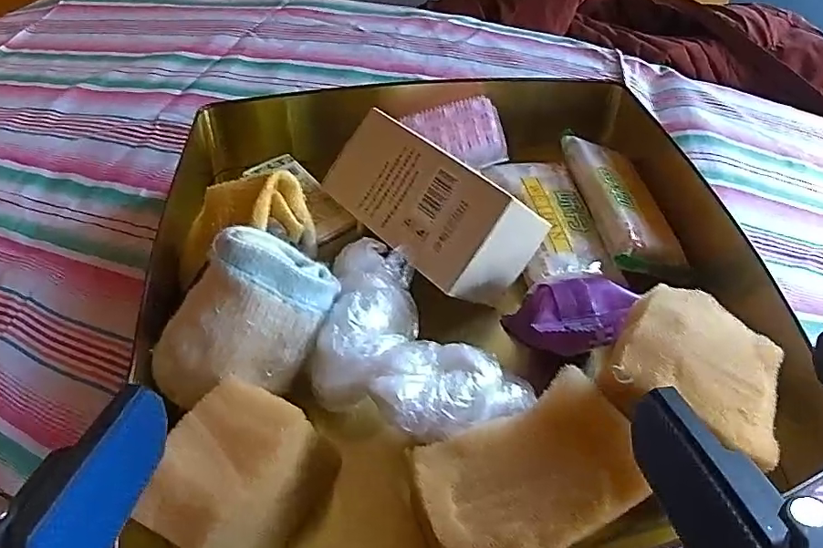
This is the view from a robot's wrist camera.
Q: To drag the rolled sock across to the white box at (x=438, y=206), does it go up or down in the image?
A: Up.
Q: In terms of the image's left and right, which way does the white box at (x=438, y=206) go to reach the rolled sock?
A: Left.
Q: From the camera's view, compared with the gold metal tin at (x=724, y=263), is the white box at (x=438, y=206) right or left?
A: Left.
